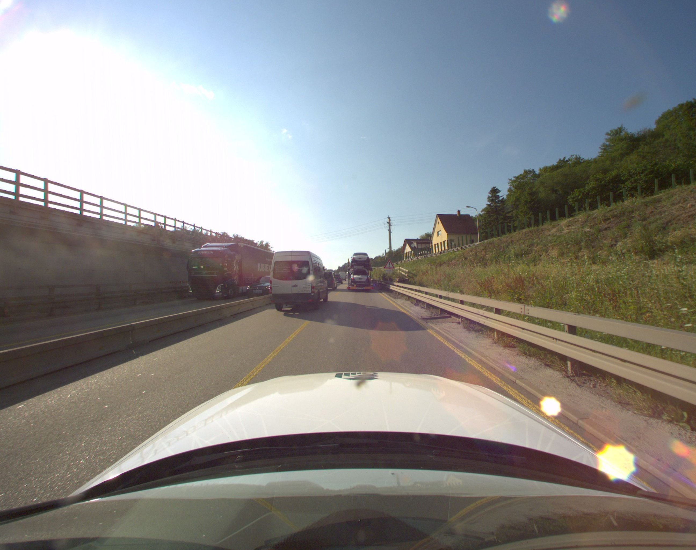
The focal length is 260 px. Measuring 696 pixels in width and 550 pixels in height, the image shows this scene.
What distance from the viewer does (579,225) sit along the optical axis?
15.4 metres

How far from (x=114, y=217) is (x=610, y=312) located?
23980 mm

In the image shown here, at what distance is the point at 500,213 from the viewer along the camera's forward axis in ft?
172

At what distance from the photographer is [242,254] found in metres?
20.0

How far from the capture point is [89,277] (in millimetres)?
15972

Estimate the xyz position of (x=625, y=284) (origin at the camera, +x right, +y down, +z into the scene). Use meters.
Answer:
(6.62, 0.26, 6.33)

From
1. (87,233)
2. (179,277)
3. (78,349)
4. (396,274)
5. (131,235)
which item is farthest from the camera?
(396,274)

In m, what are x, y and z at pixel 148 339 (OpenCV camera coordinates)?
(-4.82, 1.53, 6.14)

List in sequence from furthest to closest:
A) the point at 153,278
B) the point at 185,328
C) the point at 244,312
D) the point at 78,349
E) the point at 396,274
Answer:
1. the point at 396,274
2. the point at 153,278
3. the point at 244,312
4. the point at 185,328
5. the point at 78,349

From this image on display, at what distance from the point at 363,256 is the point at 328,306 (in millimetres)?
11637

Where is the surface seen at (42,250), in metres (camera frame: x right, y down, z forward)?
(-16.18, -1.20, 13.59)

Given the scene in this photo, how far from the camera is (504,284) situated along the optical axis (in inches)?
415

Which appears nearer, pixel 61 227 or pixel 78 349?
pixel 78 349

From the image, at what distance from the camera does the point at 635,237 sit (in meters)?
10.3

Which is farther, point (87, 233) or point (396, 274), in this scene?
point (396, 274)

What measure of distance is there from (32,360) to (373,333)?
614cm

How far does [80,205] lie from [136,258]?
563cm

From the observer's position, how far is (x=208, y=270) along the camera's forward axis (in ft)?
56.2

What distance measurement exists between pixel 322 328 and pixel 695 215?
14.4 m

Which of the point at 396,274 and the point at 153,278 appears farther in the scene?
the point at 396,274

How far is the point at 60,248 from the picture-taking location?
14403 mm

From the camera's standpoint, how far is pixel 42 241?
44.0 feet

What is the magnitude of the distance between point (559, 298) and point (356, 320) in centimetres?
634
